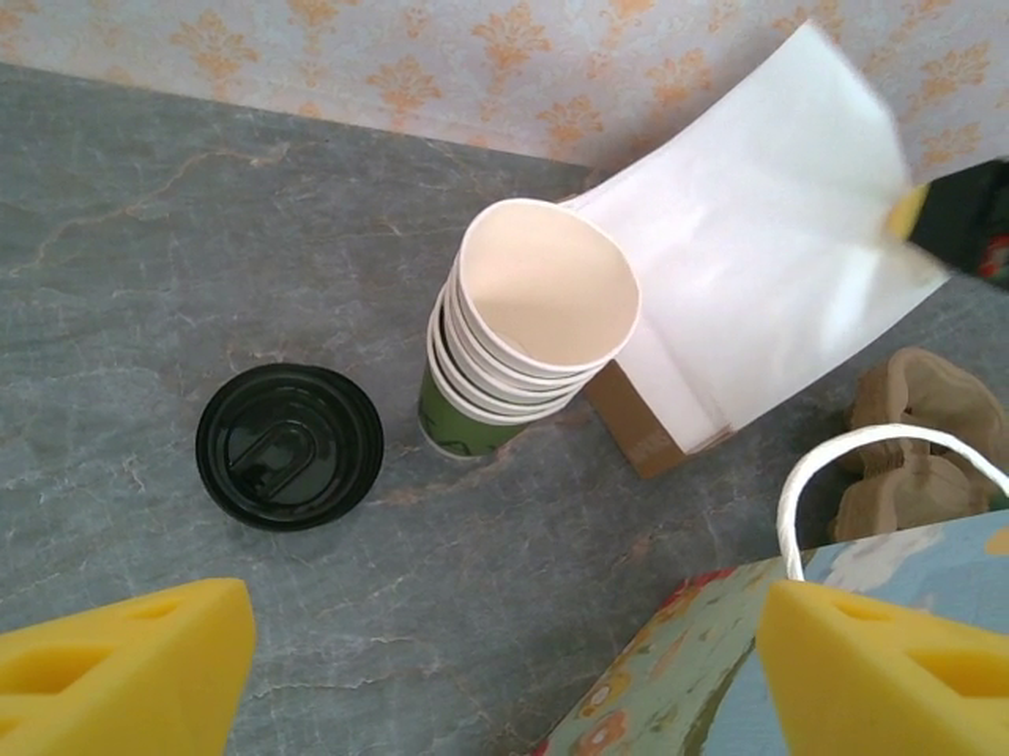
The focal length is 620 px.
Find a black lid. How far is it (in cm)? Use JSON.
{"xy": [289, 433], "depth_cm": 34.0}
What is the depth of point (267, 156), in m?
0.473
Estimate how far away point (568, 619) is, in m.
0.390
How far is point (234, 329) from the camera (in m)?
0.408
